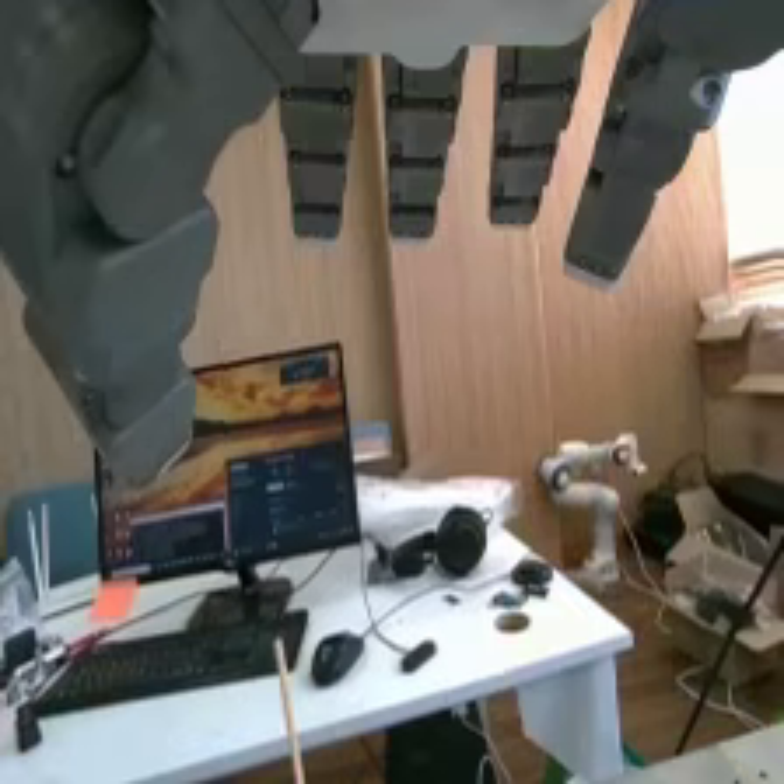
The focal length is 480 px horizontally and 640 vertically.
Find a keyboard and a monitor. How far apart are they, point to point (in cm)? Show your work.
Keyboard: pixel (110, 673), depth ≈ 81.0 cm
Monitor: pixel (264, 470), depth ≈ 98.0 cm
Gap in the image plane ≈ 32.4 cm
Depth gap = 98.0 − 81.0 = 17.0 cm
Distance = √(gap in the image plane² + depth gap²) = √(32.4² + 17.0²) = 36.6 cm
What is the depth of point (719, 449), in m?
2.78
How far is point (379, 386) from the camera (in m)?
2.67
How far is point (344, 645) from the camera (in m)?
0.75
